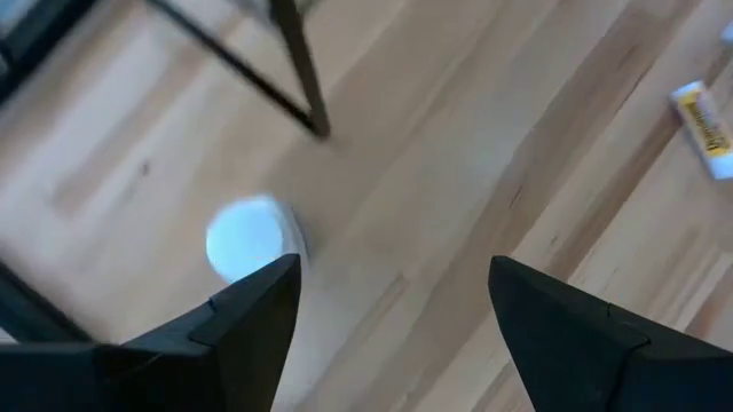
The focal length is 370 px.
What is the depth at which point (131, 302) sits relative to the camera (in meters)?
0.270

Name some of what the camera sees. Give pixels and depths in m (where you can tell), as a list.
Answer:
- white bottle (243, 236)
- thin black leg (300, 66): 0.186 m

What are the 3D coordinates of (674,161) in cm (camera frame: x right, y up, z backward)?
(23.0, 3.6, -27.7)

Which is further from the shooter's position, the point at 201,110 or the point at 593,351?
the point at 201,110

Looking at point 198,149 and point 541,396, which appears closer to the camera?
point 541,396

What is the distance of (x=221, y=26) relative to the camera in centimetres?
27.9

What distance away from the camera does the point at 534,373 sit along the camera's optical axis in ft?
0.275

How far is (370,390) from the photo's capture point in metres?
0.268

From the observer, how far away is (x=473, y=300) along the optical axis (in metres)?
0.271

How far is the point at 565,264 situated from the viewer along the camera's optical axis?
27.2 centimetres

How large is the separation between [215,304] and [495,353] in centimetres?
24.7

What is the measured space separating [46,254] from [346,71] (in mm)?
260

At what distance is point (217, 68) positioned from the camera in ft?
0.913

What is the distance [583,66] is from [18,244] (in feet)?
1.455

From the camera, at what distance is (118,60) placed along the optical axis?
0.909 ft

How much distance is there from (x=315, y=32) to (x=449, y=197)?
16.1 centimetres

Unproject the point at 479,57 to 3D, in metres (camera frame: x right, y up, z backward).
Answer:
(0.084, 0.115, -0.281)
